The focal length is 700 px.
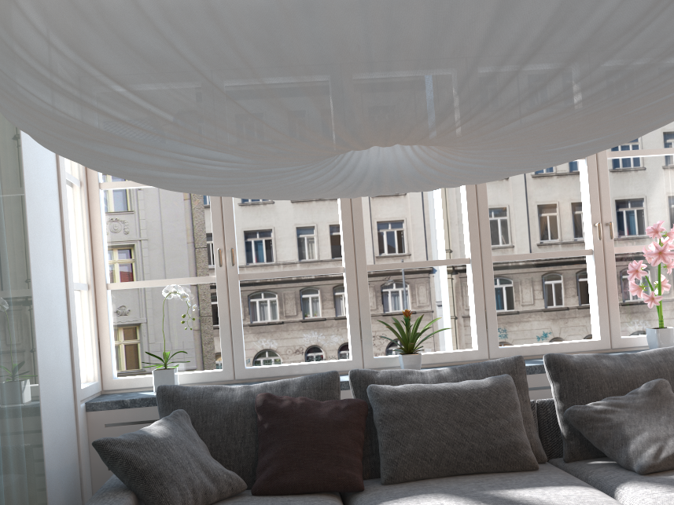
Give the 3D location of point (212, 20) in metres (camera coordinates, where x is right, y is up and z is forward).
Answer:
(-0.14, 0.27, 0.83)

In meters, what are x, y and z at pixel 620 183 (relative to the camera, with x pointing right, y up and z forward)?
(19.98, 4.84, 50.10)

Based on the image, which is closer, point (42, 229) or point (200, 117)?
point (200, 117)

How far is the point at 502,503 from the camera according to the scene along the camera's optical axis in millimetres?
2418

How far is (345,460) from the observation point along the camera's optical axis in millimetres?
2770

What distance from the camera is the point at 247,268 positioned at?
60202mm

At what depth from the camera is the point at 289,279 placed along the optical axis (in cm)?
5956

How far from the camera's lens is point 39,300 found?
273 centimetres

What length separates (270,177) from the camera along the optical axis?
1.39 m

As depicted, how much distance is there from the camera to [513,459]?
2824mm

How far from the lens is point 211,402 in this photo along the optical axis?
2.99 metres

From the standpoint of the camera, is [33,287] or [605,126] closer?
[605,126]

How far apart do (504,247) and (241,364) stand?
50.9 metres

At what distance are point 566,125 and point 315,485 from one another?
1959 millimetres

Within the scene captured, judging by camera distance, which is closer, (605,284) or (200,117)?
(200,117)

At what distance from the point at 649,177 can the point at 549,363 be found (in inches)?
2005

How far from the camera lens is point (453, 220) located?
54332 millimetres

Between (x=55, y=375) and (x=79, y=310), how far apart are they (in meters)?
28.4

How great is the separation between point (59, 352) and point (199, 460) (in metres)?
0.79

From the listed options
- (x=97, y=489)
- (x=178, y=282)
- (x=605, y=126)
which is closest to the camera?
(x=605, y=126)

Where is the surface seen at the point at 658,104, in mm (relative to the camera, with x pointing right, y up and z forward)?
(529, 243, 1178)

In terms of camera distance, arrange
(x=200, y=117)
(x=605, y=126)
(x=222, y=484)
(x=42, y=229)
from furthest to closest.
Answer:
(x=42, y=229) → (x=222, y=484) → (x=605, y=126) → (x=200, y=117)

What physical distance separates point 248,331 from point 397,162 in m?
59.0
